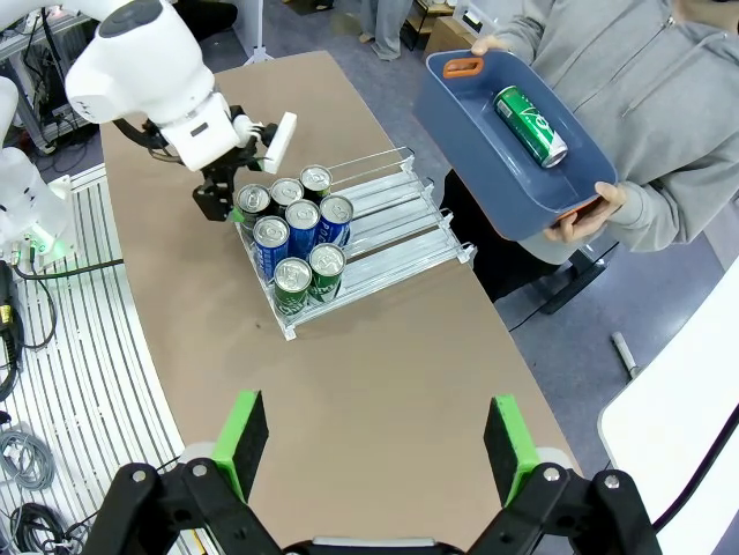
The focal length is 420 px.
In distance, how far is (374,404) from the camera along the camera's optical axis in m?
0.656

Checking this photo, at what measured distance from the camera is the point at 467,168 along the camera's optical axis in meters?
0.607

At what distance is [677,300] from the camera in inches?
82.22

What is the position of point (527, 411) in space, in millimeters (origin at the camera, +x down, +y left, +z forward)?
(226, -288, 698)

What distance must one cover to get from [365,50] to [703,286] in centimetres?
271.2

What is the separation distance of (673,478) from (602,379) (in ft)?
3.843

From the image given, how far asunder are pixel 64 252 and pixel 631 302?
8.137ft

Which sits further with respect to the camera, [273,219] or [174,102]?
[273,219]

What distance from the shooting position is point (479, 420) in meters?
0.677

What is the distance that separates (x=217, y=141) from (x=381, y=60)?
2182 mm

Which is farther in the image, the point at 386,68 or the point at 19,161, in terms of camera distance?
the point at 386,68

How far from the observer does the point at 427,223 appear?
800 millimetres

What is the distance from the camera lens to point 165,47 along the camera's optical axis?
1.051ft

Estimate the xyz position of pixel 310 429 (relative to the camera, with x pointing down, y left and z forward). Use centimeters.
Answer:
(22.3, 9.2, 62.2)

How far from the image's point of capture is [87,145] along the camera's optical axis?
5.490 ft

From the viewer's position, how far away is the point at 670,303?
2066 mm

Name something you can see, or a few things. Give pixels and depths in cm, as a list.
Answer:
- dispenser (381, 221): 78.3 cm
- loose green can (531, 126): 61.3 cm

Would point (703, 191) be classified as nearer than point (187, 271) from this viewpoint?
Yes
